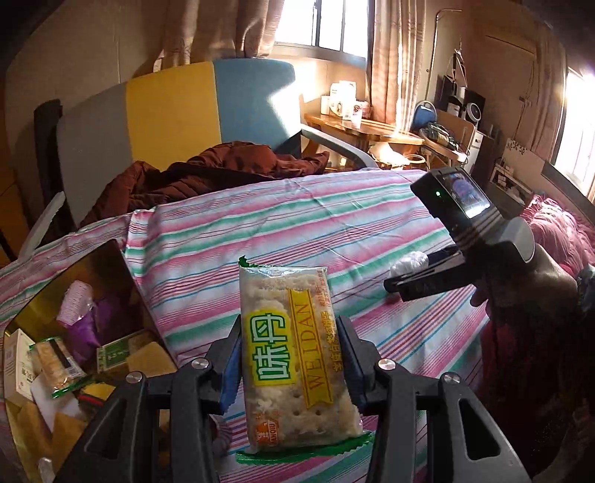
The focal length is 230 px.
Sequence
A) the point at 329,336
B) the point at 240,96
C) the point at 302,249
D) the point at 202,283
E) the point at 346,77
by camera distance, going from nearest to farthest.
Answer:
the point at 329,336 → the point at 202,283 → the point at 302,249 → the point at 240,96 → the point at 346,77

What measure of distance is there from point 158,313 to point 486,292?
33.3cm

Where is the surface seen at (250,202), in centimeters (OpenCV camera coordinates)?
(-7.7, -10.6, 40.6)

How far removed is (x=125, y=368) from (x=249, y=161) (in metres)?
0.529

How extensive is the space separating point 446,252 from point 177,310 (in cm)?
33.6

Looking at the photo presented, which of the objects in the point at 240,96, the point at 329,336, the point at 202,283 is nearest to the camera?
the point at 329,336

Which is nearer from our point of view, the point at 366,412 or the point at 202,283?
the point at 366,412

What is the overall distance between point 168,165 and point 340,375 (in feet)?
3.173

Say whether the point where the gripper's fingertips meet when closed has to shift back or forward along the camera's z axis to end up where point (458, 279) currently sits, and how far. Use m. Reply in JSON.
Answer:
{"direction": "forward", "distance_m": 0.025}

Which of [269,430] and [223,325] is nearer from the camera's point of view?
[269,430]

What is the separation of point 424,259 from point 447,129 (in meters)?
2.072

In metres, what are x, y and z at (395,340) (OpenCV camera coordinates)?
(0.112, 0.088, 0.221)

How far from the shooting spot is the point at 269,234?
1.129ft

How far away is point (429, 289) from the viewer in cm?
18.4

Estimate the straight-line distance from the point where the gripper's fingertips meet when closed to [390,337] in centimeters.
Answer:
15.1

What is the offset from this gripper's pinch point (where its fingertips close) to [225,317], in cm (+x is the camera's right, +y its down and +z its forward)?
(-7.1, 2.7, 10.2)

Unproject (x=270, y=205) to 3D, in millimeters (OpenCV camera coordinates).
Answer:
(-39, -99, 405)

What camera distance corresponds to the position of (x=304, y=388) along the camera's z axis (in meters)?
0.087

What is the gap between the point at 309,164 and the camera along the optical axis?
24.45 inches

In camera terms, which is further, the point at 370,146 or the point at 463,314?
the point at 370,146

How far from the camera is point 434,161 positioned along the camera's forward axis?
5.485 feet

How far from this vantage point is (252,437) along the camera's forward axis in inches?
2.87

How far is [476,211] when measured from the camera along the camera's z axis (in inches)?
5.71

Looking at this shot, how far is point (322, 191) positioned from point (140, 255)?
1.189 feet

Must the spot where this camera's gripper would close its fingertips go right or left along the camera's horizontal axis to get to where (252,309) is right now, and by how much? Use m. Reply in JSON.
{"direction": "left", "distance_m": 0.018}

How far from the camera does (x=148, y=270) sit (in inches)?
10.93

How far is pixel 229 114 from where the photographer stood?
2.547 feet
